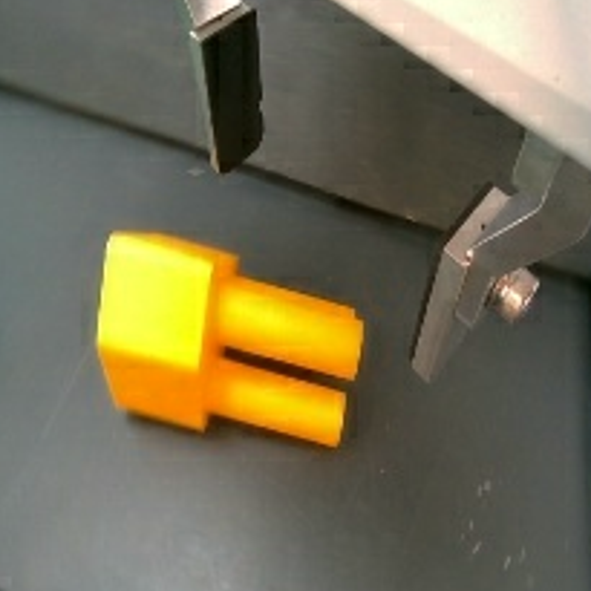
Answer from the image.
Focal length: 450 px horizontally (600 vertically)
The spot at 474,370 is how far from the camera?

Approx. 22.7 cm

Say whether the spot at 157,38 sits closer to the lens than the spot at 439,309 does. (yes/no)

No

From the camera, how far is the spot at 30,537?

Approx. 18.2 cm

Seen from the camera, which is farther off, the spot at 552,217 or the spot at 275,90?

The spot at 275,90

